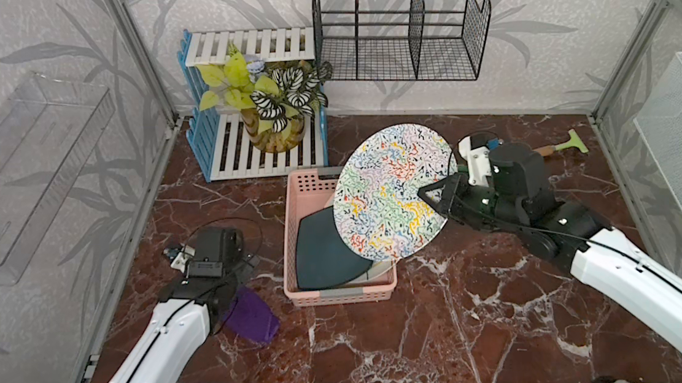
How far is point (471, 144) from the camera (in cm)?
72.6
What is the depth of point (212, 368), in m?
0.822
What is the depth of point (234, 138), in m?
1.159
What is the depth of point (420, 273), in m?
0.939
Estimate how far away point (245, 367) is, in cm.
82.5
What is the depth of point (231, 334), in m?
0.855
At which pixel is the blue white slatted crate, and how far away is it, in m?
(219, 147), 1.141 m
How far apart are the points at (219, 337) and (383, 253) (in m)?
0.372
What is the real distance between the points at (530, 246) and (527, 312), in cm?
39.3
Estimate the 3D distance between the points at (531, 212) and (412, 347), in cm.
41.3
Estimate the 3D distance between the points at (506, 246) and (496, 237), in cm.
2.8
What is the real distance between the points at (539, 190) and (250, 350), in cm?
60.5
